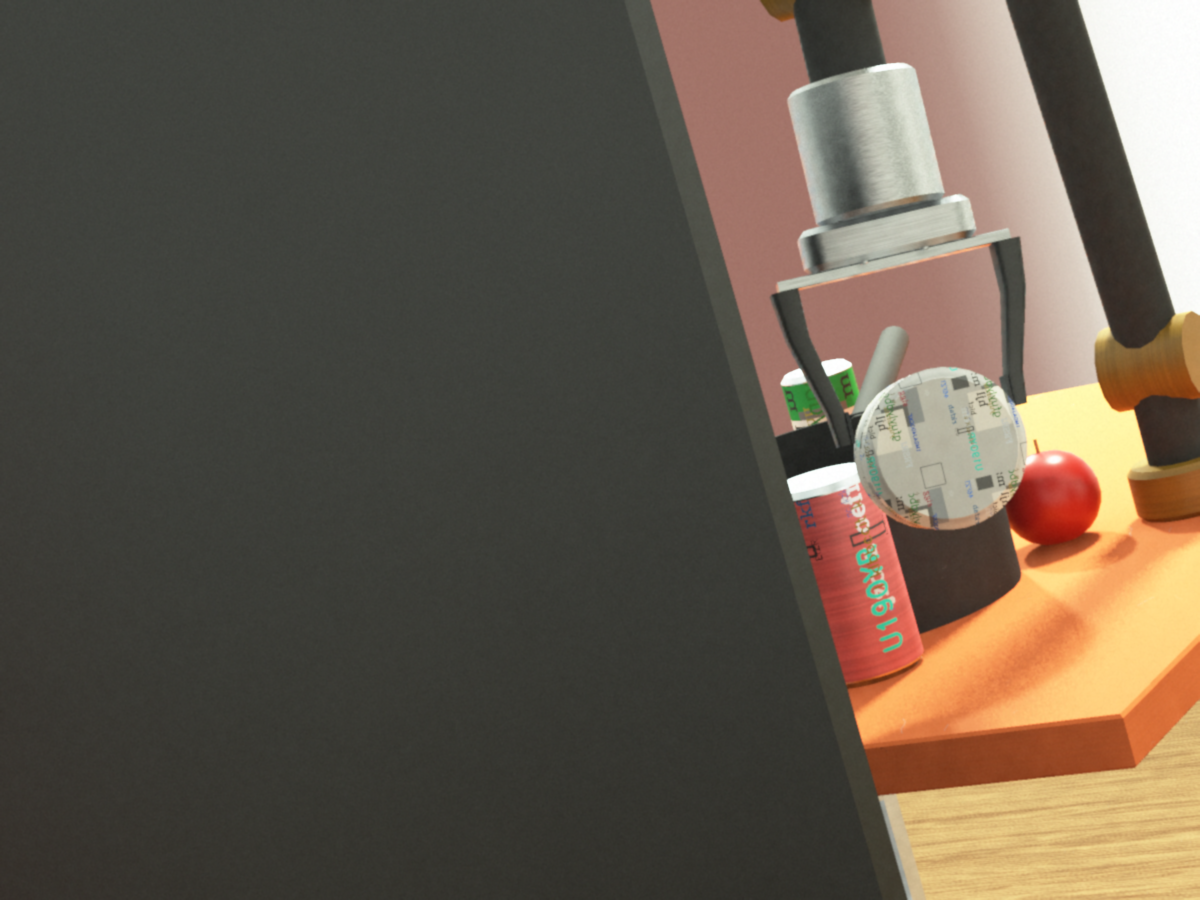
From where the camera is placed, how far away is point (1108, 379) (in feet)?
6.004

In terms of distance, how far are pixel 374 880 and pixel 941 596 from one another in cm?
53.2

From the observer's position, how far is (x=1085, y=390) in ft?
7.918

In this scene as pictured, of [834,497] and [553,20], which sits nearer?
[553,20]

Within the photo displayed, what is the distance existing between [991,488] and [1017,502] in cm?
34.8

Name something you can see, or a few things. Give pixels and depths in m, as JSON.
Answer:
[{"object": "jar", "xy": [941, 449], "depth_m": 1.500}]

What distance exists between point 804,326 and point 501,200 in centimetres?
39.2

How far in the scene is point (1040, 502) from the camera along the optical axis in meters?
1.831

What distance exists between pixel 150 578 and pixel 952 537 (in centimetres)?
58.7

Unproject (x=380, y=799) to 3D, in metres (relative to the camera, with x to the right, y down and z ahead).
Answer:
(-0.102, 0.163, 1.303)

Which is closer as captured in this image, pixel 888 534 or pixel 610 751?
pixel 610 751

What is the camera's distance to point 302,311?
4.095 feet

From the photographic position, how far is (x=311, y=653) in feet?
4.264

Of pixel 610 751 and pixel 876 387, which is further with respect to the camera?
pixel 876 387

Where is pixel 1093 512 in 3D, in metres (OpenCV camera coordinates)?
(0.326, 0.041, 1.843)

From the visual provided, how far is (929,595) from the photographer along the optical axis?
68.01 inches

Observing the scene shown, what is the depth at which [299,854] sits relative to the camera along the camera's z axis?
1337 mm

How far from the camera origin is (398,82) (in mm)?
1189
